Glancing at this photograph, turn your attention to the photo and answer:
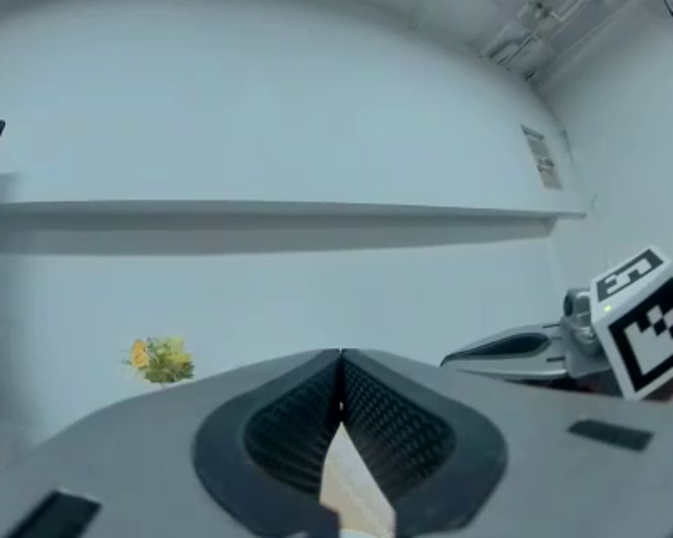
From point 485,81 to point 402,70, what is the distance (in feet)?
2.687

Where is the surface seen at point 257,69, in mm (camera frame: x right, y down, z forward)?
(-316, -767, 787)

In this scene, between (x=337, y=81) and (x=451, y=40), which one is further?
(x=451, y=40)

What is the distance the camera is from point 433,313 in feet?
3.626

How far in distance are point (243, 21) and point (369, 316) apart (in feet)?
4.574

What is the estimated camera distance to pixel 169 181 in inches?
26.28

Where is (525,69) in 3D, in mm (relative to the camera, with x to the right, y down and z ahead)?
(1709, -1693, 1538)

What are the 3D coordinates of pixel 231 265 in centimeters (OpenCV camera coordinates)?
(-35.8, -0.5, 84.7)

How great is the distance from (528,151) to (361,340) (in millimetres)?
1642

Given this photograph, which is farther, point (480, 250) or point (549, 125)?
point (549, 125)

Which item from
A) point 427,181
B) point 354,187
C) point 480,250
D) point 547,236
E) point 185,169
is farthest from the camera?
point 547,236

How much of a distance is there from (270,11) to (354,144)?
832mm

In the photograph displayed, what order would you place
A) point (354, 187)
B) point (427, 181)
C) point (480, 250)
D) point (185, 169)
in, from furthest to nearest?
point (480, 250), point (427, 181), point (354, 187), point (185, 169)

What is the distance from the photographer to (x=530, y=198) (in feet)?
4.230

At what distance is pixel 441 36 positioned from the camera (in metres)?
1.251

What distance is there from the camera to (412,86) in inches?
41.65

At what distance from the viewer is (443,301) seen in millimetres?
1129

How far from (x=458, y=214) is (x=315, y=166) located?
2.389ft

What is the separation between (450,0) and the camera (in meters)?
1.013

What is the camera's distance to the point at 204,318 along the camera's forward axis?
80.4 cm

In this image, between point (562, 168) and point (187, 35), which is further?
point (562, 168)

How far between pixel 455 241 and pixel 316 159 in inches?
30.89

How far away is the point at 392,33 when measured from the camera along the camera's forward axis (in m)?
1.076
